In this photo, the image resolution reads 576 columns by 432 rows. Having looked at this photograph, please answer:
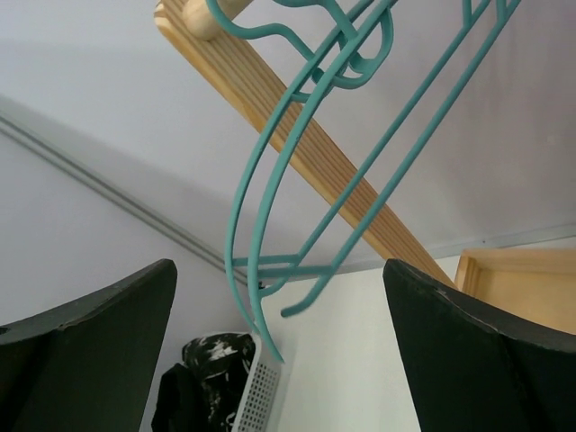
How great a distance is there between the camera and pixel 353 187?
1.166 ft

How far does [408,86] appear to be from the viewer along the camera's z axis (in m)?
0.439

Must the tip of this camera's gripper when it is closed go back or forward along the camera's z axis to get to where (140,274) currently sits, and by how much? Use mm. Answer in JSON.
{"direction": "back", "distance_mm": 31}

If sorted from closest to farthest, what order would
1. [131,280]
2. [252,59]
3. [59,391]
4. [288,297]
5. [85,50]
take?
[59,391], [131,280], [252,59], [85,50], [288,297]

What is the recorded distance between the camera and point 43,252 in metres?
0.695

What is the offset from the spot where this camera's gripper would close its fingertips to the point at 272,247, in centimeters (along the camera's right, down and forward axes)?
(-3.4, 5.0, 70.4)

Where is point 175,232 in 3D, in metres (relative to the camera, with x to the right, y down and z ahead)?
(-0.284, 0.034, 0.888)

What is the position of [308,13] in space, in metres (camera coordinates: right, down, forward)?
(0.023, -0.232, 0.397)

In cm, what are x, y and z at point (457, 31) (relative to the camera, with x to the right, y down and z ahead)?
(18.1, -20.0, 37.2)

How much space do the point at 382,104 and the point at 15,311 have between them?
0.730m

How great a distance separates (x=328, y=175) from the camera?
1.104ft

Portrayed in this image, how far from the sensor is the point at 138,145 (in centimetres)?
65.8

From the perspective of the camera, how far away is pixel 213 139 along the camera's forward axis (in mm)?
599

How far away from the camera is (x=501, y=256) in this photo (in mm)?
531

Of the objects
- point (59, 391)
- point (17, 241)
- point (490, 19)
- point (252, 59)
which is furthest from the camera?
point (17, 241)

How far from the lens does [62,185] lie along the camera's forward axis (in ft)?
2.443

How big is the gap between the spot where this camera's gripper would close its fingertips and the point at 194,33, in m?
0.196

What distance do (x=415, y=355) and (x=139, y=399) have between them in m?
0.092

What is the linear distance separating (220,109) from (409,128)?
0.920 ft

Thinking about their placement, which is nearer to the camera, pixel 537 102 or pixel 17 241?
pixel 537 102

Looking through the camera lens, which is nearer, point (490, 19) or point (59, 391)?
point (59, 391)

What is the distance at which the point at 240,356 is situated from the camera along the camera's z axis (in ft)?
2.215

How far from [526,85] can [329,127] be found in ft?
0.800

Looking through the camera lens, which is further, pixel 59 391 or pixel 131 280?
pixel 131 280

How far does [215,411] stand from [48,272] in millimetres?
427

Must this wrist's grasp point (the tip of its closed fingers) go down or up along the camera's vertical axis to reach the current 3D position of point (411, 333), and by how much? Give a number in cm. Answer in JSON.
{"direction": "down", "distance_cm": 1.9}
